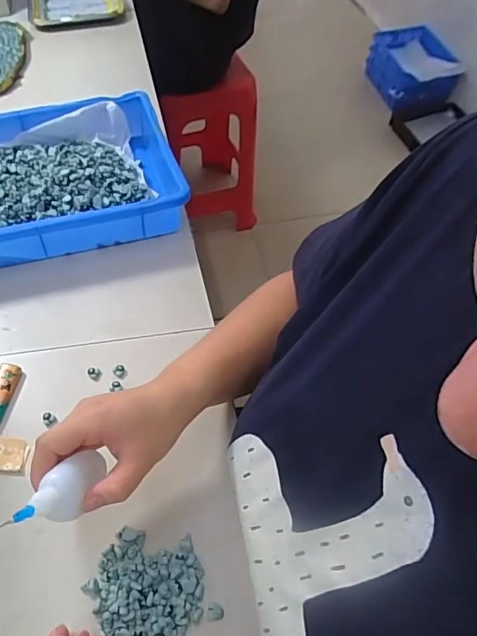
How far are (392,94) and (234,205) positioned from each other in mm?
1287

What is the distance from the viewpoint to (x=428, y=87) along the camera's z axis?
8.080 feet

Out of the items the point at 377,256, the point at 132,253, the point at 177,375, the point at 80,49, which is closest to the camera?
the point at 377,256

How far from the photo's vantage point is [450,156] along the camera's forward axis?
0.291 m

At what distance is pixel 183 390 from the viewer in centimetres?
34.3

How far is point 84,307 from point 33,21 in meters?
0.746

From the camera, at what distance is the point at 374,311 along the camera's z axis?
290 mm

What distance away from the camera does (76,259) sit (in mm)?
556

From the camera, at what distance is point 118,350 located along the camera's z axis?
1.564 feet

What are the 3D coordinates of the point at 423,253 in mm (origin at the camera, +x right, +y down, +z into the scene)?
(96, -32, 277)

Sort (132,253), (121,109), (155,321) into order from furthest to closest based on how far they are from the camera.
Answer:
(121,109) > (132,253) > (155,321)

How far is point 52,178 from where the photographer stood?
582mm

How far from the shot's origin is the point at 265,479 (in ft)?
1.030

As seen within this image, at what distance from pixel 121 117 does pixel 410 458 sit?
0.622 meters

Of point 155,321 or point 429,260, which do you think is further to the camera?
point 155,321

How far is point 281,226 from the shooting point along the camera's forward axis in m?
1.905

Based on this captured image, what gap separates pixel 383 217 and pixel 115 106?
1.640ft

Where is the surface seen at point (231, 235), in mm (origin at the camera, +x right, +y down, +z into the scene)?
(-47, -307, 1851)

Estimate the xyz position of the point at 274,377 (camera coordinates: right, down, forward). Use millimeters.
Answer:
(24, 47, 351)

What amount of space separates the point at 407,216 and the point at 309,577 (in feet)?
0.723

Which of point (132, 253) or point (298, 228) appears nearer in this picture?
point (132, 253)

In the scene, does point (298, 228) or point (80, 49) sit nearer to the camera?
point (80, 49)

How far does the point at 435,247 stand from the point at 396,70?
105.37 inches
